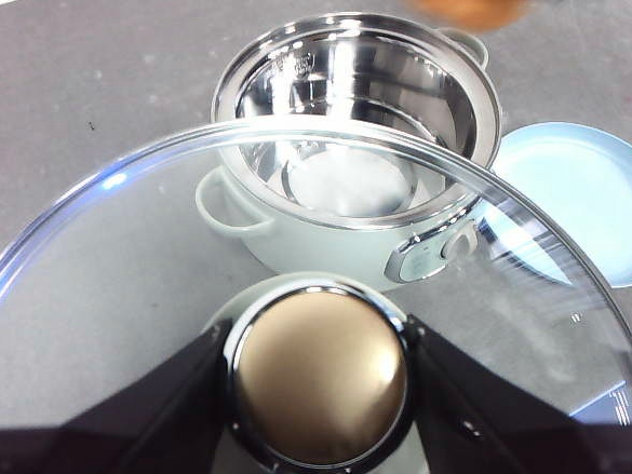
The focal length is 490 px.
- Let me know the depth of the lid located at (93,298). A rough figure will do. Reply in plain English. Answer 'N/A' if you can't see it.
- Close to 47 centimeters.
